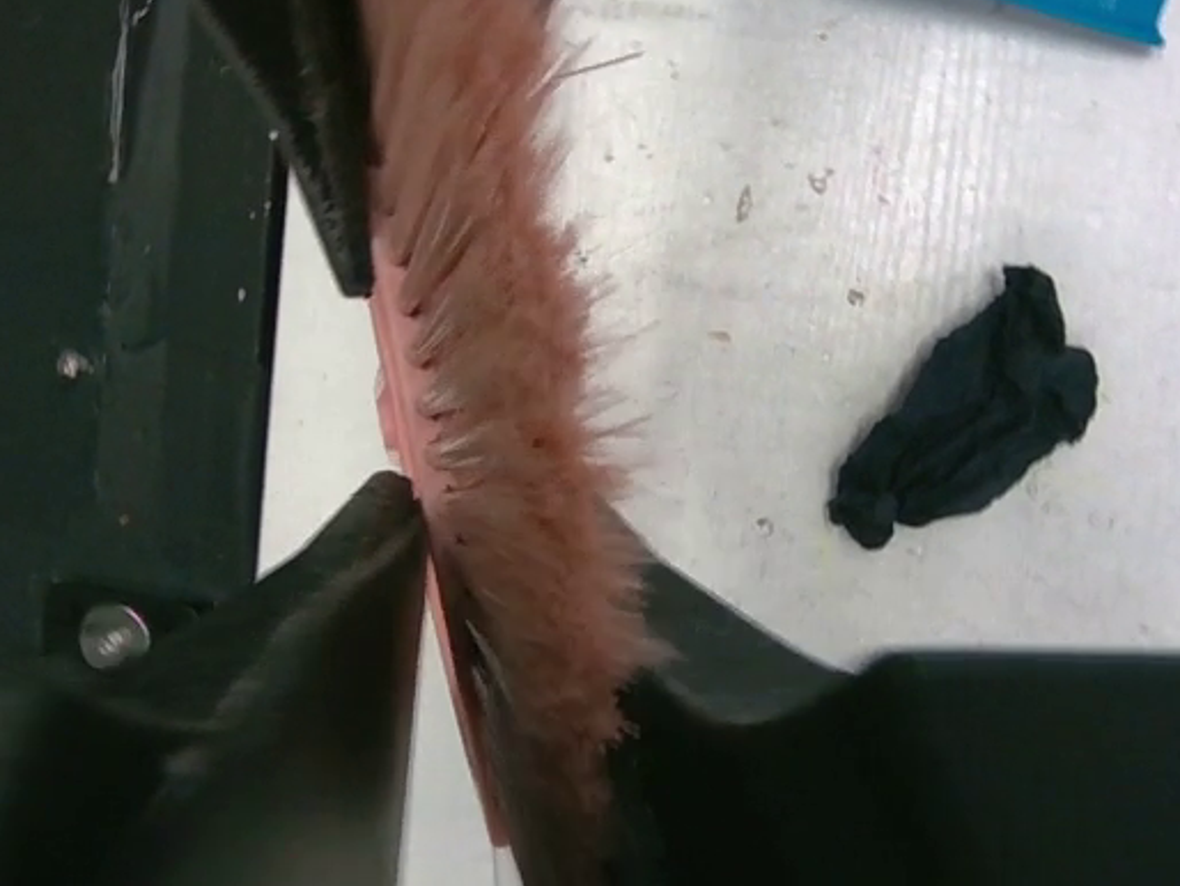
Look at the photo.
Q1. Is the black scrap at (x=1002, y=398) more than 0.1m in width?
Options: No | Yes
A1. No

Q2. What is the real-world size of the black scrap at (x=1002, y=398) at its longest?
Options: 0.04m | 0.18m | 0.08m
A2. 0.08m

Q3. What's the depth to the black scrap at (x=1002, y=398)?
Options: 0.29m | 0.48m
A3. 0.29m

